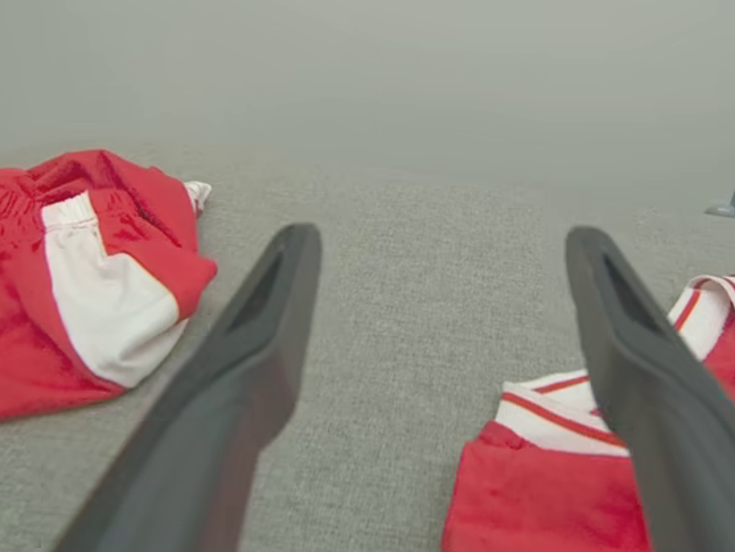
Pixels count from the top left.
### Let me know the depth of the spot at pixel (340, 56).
27.5in from the camera.

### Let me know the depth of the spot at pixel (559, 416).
9.3in from the camera.

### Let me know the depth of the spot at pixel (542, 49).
25.0in from the camera.

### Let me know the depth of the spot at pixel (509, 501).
8.3in from the camera.

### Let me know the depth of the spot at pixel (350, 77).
27.9in from the camera.

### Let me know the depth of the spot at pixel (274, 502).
8.9in from the camera.

